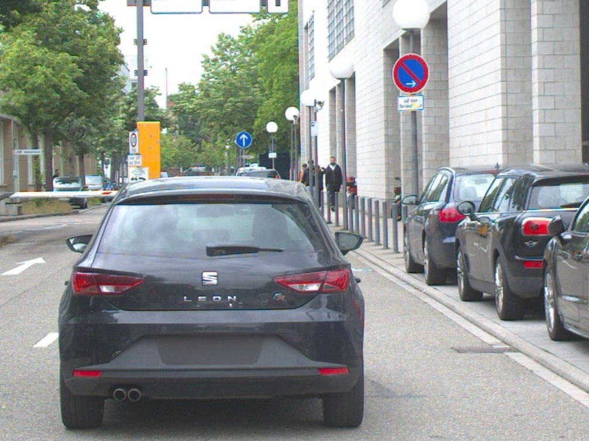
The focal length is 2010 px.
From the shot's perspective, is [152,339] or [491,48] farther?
[491,48]

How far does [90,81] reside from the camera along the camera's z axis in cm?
7723

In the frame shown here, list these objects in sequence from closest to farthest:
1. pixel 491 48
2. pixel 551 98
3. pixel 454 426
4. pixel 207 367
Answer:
pixel 207 367
pixel 454 426
pixel 551 98
pixel 491 48

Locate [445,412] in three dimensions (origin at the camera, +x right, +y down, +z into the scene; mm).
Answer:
(938, 1187, 12539)

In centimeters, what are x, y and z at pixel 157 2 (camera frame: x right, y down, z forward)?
(-267, -426, 3931)

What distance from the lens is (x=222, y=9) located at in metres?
39.3

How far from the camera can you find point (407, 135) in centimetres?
5676

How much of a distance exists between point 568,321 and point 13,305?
7529 mm

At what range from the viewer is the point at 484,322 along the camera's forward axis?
19601 mm

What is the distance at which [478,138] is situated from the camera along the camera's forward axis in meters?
39.3

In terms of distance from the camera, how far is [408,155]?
56757mm

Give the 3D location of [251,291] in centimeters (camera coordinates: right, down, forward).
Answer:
(-23, 37, 1059)

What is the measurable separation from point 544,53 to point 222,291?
23723 mm

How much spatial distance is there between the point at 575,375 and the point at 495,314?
5.28 meters

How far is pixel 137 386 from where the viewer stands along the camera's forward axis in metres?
10.6

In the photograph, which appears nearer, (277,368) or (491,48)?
(277,368)

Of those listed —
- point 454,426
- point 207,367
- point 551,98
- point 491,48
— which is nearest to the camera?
point 207,367

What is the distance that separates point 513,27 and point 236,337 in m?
24.3

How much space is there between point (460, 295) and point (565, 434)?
11.4 m

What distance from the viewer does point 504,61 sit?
35.3 m

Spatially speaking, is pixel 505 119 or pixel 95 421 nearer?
pixel 95 421

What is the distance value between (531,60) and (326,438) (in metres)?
23.0

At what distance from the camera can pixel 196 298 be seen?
1055 cm
